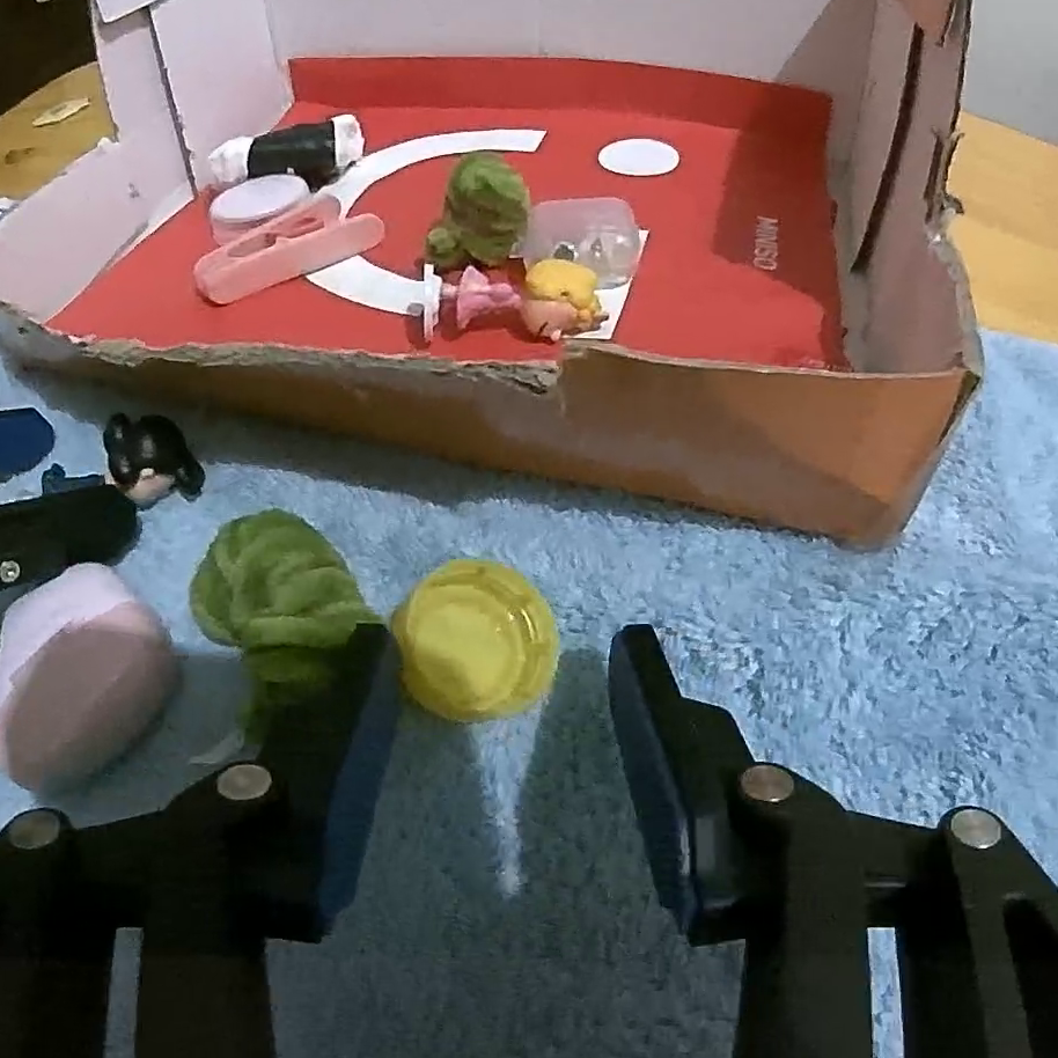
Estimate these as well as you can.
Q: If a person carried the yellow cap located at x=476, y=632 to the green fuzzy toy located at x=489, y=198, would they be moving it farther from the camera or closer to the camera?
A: farther
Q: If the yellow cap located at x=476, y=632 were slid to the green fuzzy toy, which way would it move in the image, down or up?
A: up
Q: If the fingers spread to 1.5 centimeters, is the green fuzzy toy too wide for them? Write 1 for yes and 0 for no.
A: 1
